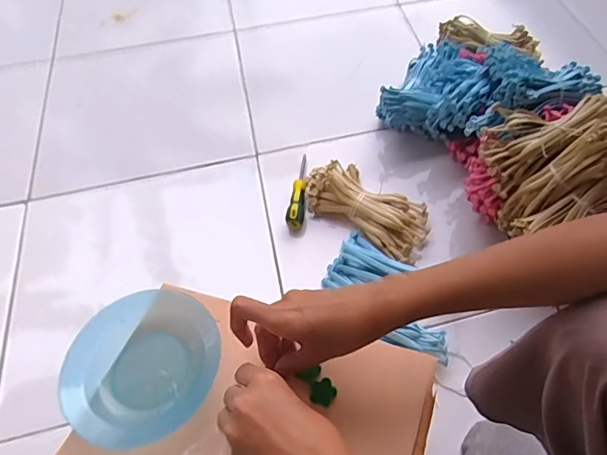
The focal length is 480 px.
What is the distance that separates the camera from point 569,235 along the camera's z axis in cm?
30.7

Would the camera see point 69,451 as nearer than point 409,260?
Yes

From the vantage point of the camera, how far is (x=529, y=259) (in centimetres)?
32.0

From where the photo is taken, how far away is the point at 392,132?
0.880m

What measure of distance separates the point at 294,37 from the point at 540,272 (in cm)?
87.9

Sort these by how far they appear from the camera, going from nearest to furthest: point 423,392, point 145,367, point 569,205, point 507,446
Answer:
point 423,392 → point 145,367 → point 507,446 → point 569,205

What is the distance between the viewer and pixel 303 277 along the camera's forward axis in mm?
793

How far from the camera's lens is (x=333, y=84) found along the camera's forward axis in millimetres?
1138

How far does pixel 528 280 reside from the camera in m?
0.324

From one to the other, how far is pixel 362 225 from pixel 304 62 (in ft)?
1.698

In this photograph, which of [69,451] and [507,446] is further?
[507,446]

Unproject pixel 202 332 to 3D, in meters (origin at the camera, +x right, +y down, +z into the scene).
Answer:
(-0.089, 0.096, 0.464)

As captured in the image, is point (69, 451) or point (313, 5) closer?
point (69, 451)

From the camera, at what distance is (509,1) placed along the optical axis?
1141mm

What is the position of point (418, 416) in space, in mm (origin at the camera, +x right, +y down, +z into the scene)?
(98, 159, 404)

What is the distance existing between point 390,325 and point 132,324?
9.56 inches

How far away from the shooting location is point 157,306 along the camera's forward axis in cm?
47.2

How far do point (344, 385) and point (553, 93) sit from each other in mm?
557

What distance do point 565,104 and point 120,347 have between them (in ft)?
2.178

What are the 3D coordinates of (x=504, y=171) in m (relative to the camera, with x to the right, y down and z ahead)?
(0.288, -0.081, 0.652)

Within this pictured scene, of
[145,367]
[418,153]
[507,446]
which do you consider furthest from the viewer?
[418,153]

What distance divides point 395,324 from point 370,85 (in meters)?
0.844

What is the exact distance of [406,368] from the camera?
0.424 m
